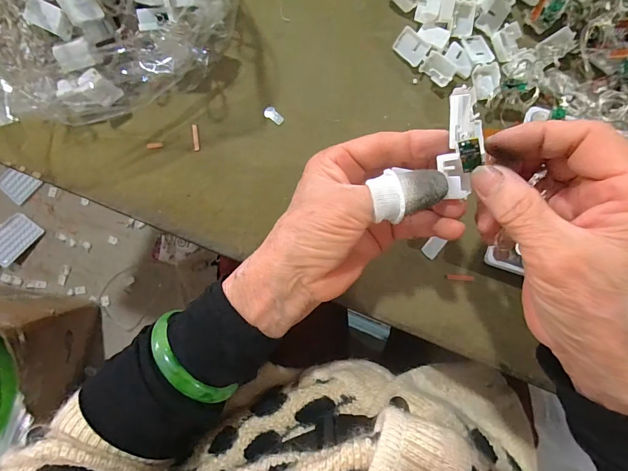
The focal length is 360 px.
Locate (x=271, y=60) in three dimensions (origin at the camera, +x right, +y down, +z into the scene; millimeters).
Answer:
(-35, -145, 296)

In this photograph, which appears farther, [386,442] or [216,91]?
[216,91]

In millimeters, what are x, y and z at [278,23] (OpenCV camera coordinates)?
(-30, -178, 299)

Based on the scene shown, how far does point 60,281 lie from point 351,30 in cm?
97.7

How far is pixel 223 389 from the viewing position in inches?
9.54

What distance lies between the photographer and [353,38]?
297 millimetres

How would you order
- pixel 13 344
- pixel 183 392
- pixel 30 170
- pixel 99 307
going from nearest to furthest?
1. pixel 183 392
2. pixel 30 170
3. pixel 13 344
4. pixel 99 307

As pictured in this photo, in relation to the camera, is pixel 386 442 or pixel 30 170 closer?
pixel 386 442

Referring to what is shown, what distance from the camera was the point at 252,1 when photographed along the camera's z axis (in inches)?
11.86

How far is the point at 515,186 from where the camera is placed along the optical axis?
0.172 meters

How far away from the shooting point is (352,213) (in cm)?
19.3

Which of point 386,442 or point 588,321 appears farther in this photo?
point 386,442

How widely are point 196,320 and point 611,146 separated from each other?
23.3 centimetres

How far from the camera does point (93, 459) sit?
0.215m

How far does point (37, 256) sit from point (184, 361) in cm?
95.2

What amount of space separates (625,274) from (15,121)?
0.402m

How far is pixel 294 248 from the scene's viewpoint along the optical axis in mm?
201

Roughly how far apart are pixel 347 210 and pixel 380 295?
111 millimetres

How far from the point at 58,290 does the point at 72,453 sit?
34.72 inches

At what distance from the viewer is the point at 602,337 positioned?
0.502 feet

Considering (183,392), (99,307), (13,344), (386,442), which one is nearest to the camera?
(386,442)

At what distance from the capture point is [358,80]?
0.970ft

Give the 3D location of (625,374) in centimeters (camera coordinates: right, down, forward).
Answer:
(13.7, 6.1, 15.7)
